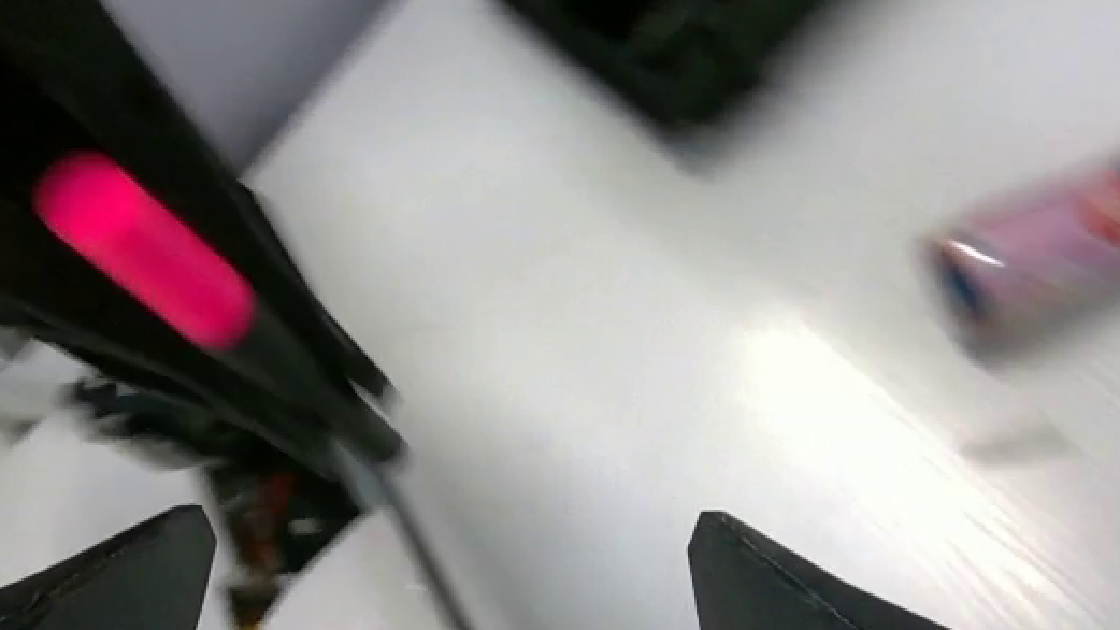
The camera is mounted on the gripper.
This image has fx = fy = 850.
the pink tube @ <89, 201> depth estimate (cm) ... 14.4
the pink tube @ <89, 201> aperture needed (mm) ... 16
